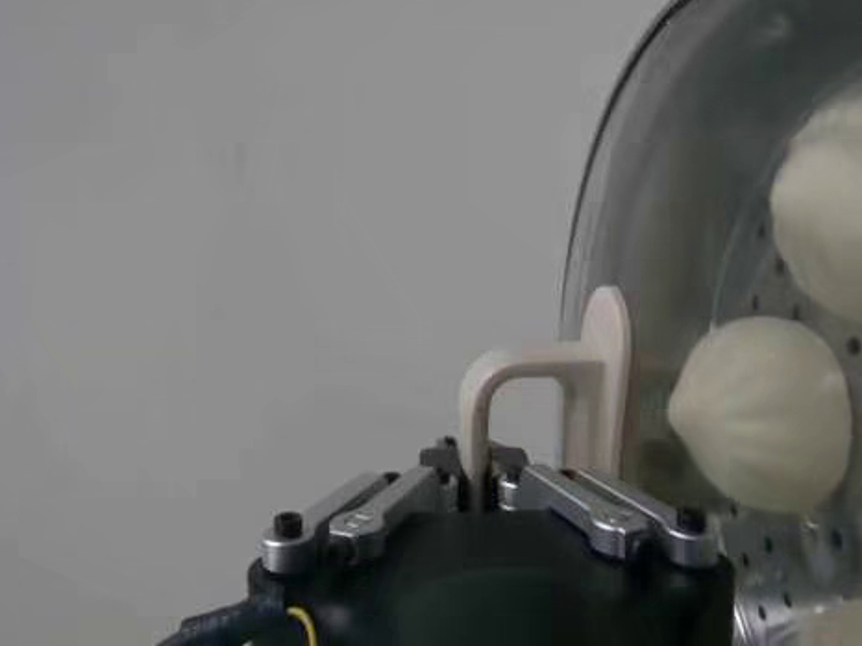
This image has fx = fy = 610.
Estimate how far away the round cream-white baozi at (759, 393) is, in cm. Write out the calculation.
Physical size ≈ 7.8 cm
Edges: (759, 317), (759, 508)
Size in the image = 508 - 317 = 191 px
Depth = focal length × physical size / size in the image = 610 × 7.8 / 191 = 24.9 cm
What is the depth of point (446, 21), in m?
0.519
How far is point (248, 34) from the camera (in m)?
0.514
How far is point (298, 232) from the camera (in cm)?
53.0
